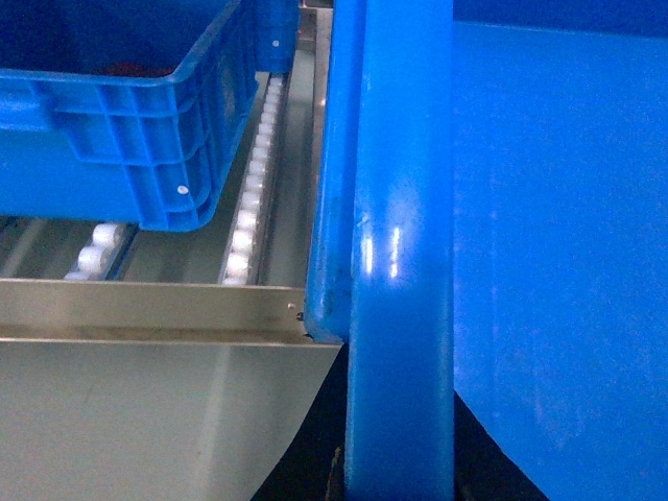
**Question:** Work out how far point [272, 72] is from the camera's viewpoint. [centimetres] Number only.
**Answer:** 76.0

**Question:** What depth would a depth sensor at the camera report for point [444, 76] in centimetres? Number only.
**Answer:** 7.2

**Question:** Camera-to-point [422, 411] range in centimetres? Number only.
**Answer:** 6.3

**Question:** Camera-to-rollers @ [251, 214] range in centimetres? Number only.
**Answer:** 49.5

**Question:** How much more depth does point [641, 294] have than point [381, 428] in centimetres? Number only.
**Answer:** 17.8

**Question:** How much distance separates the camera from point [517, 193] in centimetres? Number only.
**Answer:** 23.7

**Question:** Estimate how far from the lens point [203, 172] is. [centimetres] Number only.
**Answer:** 44.3

